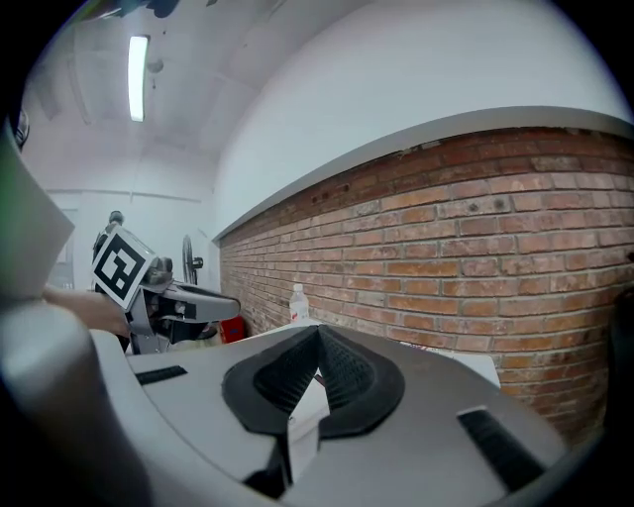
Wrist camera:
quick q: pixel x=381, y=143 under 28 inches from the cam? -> Yes
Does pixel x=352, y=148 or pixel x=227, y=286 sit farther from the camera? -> Pixel x=227, y=286
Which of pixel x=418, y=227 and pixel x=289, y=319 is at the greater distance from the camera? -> Pixel x=289, y=319
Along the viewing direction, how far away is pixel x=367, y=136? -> 15.9 inches
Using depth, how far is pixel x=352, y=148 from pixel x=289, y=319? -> 37.3 inches
